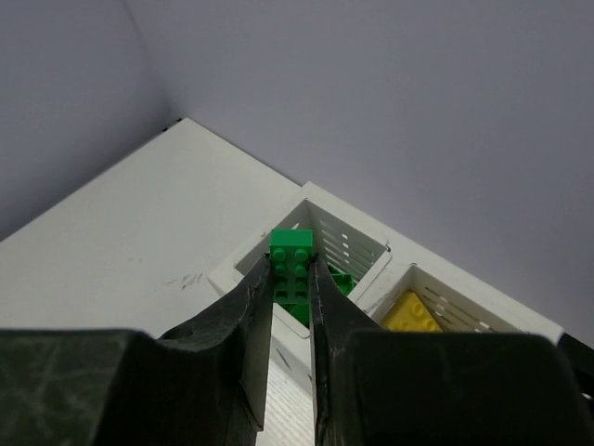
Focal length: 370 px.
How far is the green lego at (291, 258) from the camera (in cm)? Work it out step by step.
Actual size ≈ 2.9 cm
Edges: (291, 229), (291, 303)
Apparent size = 303 - 229 = 74 px
Depth = focal length × actual size / apparent size = 370 × 2.9 / 74 = 14.5 cm
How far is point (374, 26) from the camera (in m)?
0.243
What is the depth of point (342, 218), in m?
0.260
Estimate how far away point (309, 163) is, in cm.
41.7
